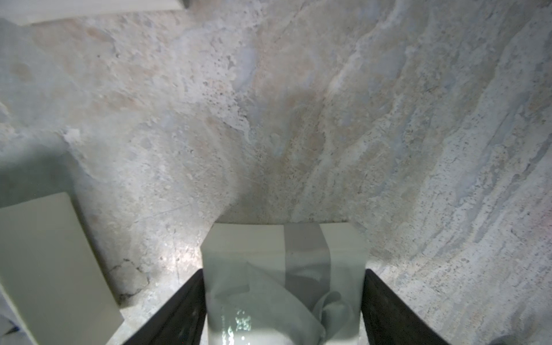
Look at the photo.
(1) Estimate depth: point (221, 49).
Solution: 0.093 metres
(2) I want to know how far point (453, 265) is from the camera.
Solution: 0.122 metres
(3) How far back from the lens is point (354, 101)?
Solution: 0.102 metres
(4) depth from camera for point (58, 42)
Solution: 0.087 metres
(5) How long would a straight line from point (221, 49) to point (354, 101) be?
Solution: 0.070 metres
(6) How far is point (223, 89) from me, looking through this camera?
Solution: 0.095 metres
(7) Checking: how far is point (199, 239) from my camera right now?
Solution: 0.106 metres
